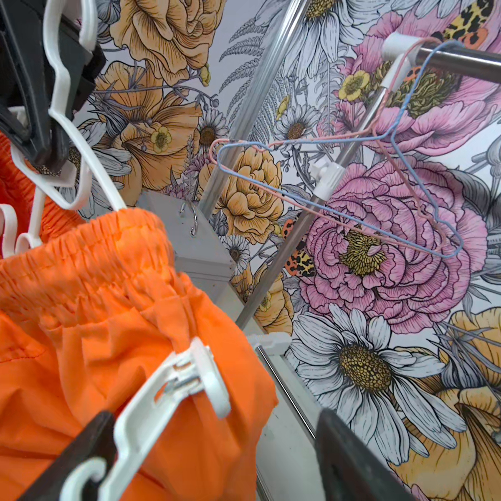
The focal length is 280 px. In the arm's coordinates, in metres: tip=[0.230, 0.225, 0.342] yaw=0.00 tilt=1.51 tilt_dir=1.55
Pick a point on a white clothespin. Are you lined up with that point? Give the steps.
White clothespin: pixel (168, 390)
Where the gripper would land if lowered vertically: (217, 422)
Offset right in the picture ~ -0.017 m
Offset up in the picture ~ 0.010 m
Picture right, in the arm's axes = (cos(yaw), sin(yaw)) = (cos(0.00), sin(0.00)) = (1.000, 0.000)
Picture up, in the arm's axes = (-sin(yaw), cos(yaw)) = (0.000, 1.000)
Move = offset right * picture right + offset up * picture up = -0.017 * (1.000, 0.000) + 0.010 * (0.000, 1.000) = (-0.017, 0.010) m
New position = tip + move = (0.230, 0.225) + (-0.017, 0.010) = (0.213, 0.235) m
Length of the move = sqrt((-0.017)**2 + 0.010**2) = 0.01972 m
Lined up (within 0.02 m)? 0.01972 < 0.02, so yes
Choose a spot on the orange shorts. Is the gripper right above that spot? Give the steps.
Orange shorts: pixel (16, 346)
Where the gripper would land if lowered vertically: (217, 422)
Offset right in the picture ~ -0.106 m
Offset up in the picture ~ 0.089 m
Picture right, in the arm's axes = (cos(yaw), sin(yaw)) = (cos(0.00), sin(0.00)) = (1.000, 0.000)
Picture up, in the arm's axes = (-sin(yaw), cos(yaw)) = (0.000, 1.000)
Move = offset right * picture right + offset up * picture up = -0.106 * (1.000, 0.000) + 0.089 * (0.000, 1.000) = (-0.106, 0.089) m
New position = tip + move = (0.230, 0.225) + (-0.106, 0.089) = (0.124, 0.314) m
Length of the move = sqrt((-0.106)**2 + 0.089**2) = 0.138 m
Lined up (within 0.02 m)? 0.138 >= 0.02, so no
